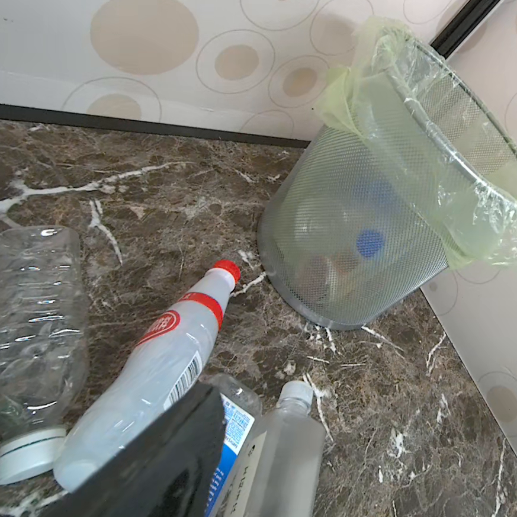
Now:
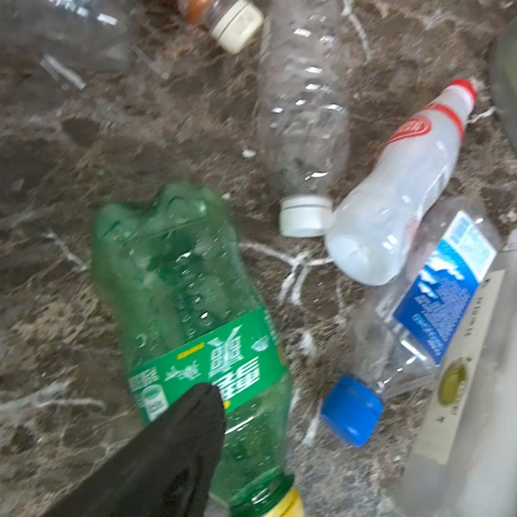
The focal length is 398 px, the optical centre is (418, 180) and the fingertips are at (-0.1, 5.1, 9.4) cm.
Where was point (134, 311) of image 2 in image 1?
out of view
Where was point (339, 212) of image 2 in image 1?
[69, 439]
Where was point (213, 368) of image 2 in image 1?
out of view
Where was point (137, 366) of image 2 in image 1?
out of view
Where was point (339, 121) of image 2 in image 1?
[77, 340]
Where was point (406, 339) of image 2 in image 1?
out of view
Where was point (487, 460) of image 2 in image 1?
out of view
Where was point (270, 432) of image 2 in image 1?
out of view
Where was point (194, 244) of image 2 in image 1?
out of view
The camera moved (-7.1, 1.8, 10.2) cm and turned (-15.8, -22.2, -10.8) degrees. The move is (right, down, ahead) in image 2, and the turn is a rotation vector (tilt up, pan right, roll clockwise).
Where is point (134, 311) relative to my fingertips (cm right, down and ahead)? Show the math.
Match in image 1: out of view, so can't triangulate
Depth by eye ~ 16.9 cm
Right of the camera ~ -12.1 cm
Down from the camera ~ 5.2 cm
Offset = (right, down, depth) - fingertips = (-12.1, 5.2, 16.9) - (-0.1, 5.1, 9.4) = (-12.0, 0.1, 7.5) cm
If I closed now, would that point be between the fingertips? no
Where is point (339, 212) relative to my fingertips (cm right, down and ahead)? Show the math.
Match in image 1: (69, 439)
Lens distortion: small
Corrected for the turn = (69, 439) rotated by (15.8, 22.2, 10.8) degrees = (279, 233)
Parallax in x = 279 - 339 = -60 px
Pixels from centre = 279 - 418 = -139 px
Depth = (focal length * move right - pixels from centre * move ahead) / parallax = (398 * (-7.1) - (-139) * 10.2) / (-60) = (-2825.8 - (-1417.8)) / (-60) = -1408 / (-60) = 23.5 cm
Right of the camera = (x - centre x) * depth / focal length = (339 - 418) * 23.5 / 398 = -4.7 cm
Down from the camera = (y - centre y) * depth / focal length = (212 - 180) * 23.5 / 398 = 1.9 cm
Offset = (right, down, depth) - fingertips = (-4.7, 1.9, 23.5) - (-0.1, 5.1, 9.4) = (-4.6, -3.2, 14.1) cm
If I closed now, would that point be between the fingertips? no
